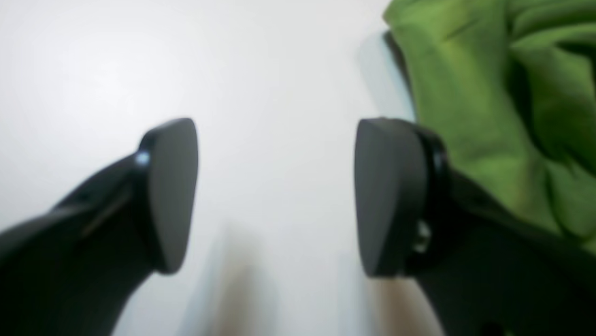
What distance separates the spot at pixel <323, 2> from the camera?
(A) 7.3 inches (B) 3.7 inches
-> (A)
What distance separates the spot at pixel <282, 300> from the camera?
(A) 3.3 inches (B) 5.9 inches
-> (B)
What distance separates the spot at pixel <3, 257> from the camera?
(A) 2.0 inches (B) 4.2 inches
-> (A)
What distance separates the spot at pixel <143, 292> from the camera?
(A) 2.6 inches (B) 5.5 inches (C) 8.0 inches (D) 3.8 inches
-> (B)
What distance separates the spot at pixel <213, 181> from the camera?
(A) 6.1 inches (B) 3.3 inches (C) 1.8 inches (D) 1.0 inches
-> (A)
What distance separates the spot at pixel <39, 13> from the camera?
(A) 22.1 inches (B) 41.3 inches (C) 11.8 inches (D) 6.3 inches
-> (D)
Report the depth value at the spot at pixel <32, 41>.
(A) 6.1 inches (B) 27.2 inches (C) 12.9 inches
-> (A)
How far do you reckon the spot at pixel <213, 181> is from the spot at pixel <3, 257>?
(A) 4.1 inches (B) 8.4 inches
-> (A)
